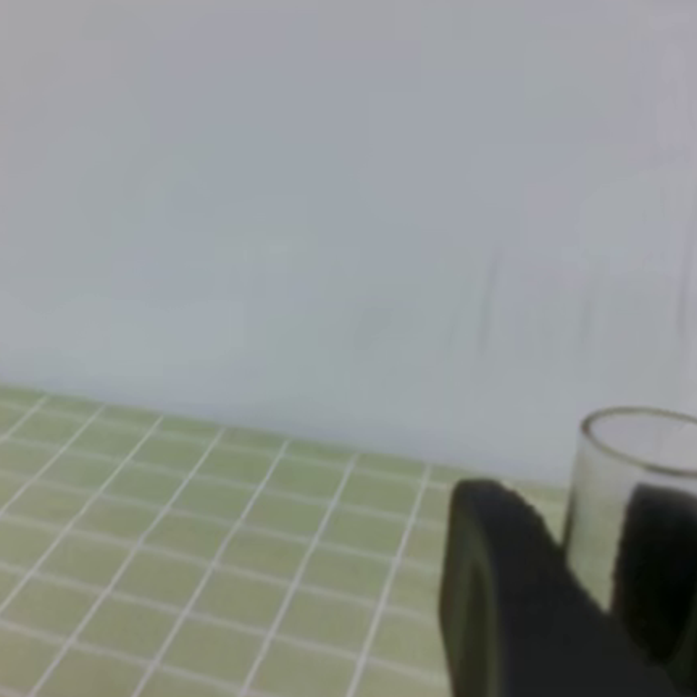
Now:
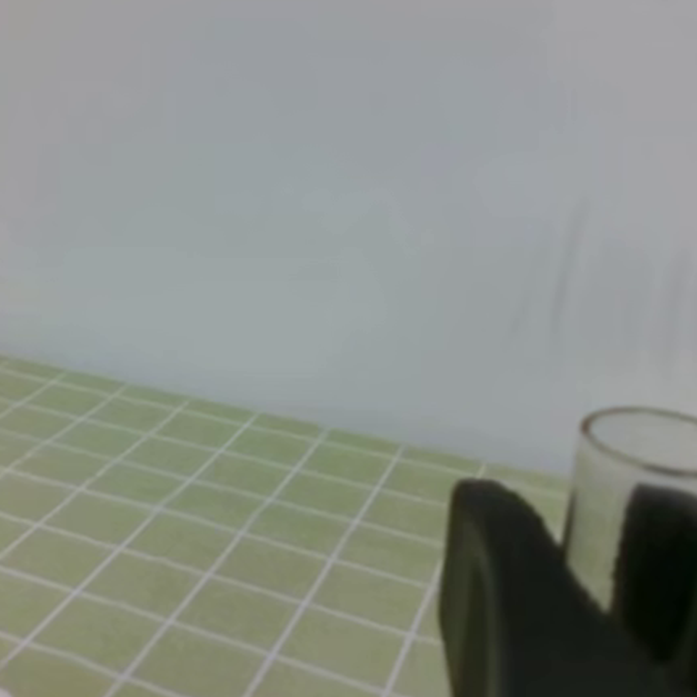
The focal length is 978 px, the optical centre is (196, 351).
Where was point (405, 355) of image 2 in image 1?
[354, 373]
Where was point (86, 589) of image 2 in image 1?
[79, 638]
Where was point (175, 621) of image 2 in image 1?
[159, 664]
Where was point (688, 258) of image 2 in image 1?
[599, 284]
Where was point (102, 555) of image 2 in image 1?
[91, 600]
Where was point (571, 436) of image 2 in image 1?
[507, 439]
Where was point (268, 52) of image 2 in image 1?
[206, 107]
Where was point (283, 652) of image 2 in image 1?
[255, 687]
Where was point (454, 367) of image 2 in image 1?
[398, 382]
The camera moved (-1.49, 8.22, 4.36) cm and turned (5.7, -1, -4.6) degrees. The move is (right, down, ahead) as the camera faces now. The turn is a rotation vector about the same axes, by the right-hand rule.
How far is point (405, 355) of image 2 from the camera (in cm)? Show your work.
In image 1: (354, 373)
Lens distortion: small
With the camera's turn undone = (354, 373) rotated by (-5.7, 1, 4.6) degrees = (367, 484)
Disparity in y = 484 − 355 = 129 px
Pixels from centre = 484 − 351 = 133 px
Depth = (focal length × move down − pixels from centre × move ahead) / disparity = (978 × 8.22 − 133 × 4.36) / 129 = (8039.16 − 579.88) / 129 = 7459.28 / 129 = 57.8 cm
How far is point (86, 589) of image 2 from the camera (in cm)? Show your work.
In image 1: (79, 638)
Lens distortion: small
With the camera's turn undone = (79, 638) rotated by (-5.7, 1, 4.6) degrees = (65, 736)
Disparity in y = 736 − 589 = 147 px
Pixels from centre = 736 − 351 = 385 px
Depth = (focal length × move down − pixels from centre × move ahead) / disparity = (978 × 8.22 − 385 × 4.36) / 147 = (8039.16 − 1678.6) / 147 = 6360.56 / 147 = 43.3 cm
